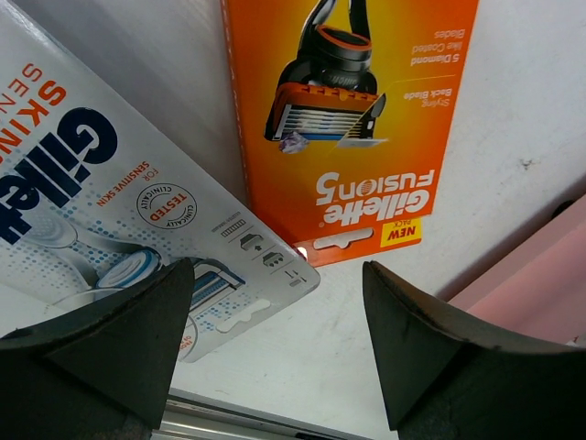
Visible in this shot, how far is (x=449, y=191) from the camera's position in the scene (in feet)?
0.751

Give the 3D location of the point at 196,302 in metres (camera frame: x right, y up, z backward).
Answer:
(-0.048, -0.040, -0.184)

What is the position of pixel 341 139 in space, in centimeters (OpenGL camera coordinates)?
(2.2, 3.7, -15.8)

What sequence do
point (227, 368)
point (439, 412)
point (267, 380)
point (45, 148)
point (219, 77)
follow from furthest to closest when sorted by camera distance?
1. point (267, 380)
2. point (227, 368)
3. point (219, 77)
4. point (45, 148)
5. point (439, 412)

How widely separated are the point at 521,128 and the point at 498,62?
5.1 centimetres

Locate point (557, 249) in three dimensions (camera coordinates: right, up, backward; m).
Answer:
(0.189, -0.018, -0.253)

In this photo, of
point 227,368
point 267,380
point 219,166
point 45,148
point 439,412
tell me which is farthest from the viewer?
point 267,380

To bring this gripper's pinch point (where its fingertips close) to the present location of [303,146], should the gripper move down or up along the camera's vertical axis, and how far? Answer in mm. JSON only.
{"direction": "up", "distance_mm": 50}

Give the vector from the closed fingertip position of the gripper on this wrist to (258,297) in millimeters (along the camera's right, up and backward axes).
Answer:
(-12, -21, -39)

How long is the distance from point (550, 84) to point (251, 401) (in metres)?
0.311

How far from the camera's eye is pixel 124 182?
13.9 cm

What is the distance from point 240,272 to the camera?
17.6 centimetres

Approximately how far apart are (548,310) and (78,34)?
0.375 meters

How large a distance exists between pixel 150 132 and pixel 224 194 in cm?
3.7

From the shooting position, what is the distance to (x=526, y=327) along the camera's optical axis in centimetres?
31.3

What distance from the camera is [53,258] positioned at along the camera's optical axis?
0.505 feet

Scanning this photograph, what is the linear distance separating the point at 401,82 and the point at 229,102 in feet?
0.242

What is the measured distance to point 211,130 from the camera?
0.532 ft

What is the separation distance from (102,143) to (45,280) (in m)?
0.077

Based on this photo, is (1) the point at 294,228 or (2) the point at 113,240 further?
(1) the point at 294,228

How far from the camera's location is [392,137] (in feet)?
0.540

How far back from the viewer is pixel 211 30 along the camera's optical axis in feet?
0.458

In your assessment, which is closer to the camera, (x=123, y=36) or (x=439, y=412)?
(x=439, y=412)

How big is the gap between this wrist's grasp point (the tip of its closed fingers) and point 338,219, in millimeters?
49

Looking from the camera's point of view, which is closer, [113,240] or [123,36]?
[123,36]

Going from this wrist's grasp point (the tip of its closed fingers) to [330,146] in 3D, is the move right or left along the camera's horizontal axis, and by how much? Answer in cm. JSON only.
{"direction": "right", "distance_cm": 2.2}

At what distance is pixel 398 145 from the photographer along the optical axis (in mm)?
168
